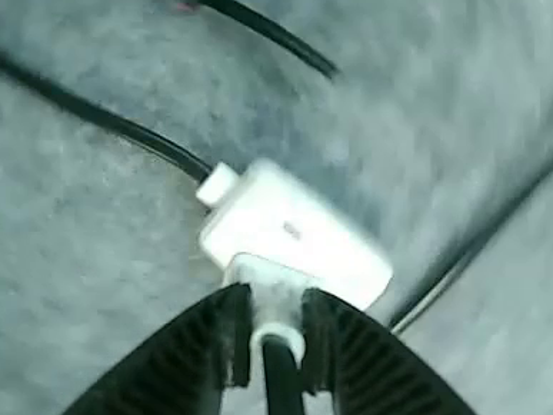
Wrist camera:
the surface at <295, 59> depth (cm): 17.7
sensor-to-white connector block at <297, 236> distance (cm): 17.2
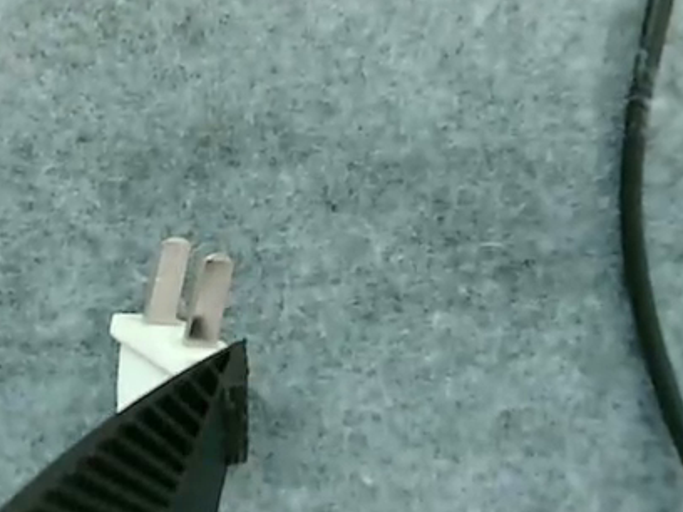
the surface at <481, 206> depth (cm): 13.4
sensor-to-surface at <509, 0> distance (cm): 13.5
